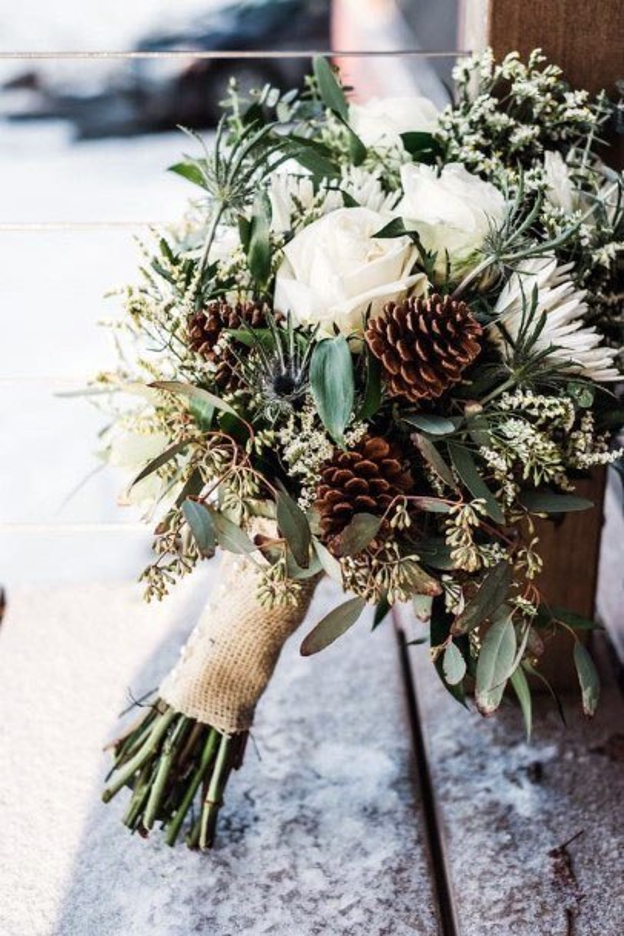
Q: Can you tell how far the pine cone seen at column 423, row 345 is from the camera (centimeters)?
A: ~96.0 cm.
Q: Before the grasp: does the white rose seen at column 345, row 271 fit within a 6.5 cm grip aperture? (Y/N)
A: N.
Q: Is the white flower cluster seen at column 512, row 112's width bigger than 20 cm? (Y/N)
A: N.
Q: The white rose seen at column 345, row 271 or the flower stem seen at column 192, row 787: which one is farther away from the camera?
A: The flower stem.
